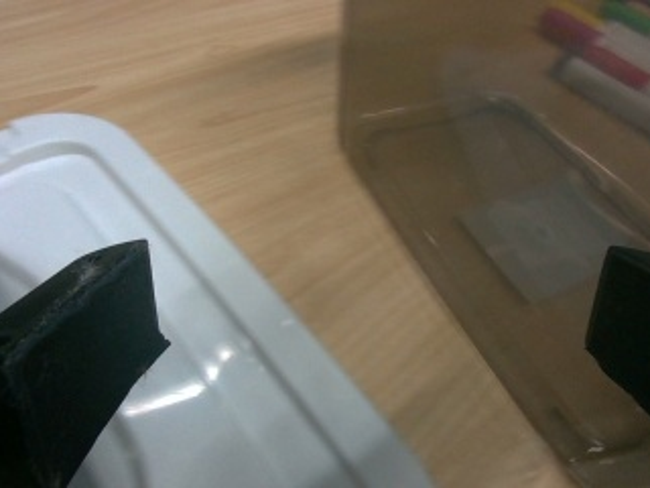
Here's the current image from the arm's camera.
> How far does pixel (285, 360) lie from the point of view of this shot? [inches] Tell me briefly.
Looking through the camera, pixel (285, 360) is about 5.9 inches away.
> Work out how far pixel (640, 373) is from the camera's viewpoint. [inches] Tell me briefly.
The distance from the camera to pixel (640, 373) is 2.9 inches.
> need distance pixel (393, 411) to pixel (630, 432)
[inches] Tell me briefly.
As the crow flies, pixel (393, 411) to pixel (630, 432) is 3.2 inches.
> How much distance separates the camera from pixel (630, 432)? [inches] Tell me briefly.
Pixel (630, 432) is at a depth of 5.7 inches.
